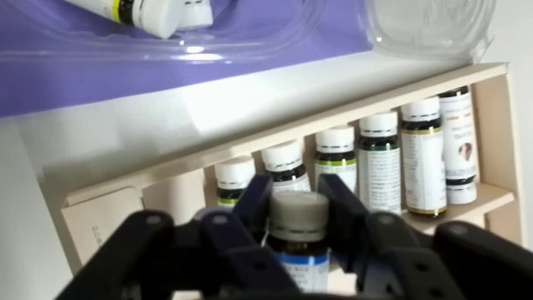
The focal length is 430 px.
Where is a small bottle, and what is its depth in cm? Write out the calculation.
Position in the image: (380, 197)
Opposite edges: (359, 163), (400, 163)
Size in pixels = 400 - 359 = 41 px
Real size ≈ 2.4 cm
Distance = focal length · real size / size in pixels = 430 · 2.4 / 41 = 25.2 cm
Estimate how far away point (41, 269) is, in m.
0.225
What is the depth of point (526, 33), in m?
0.318
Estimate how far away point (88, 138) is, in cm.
22.4
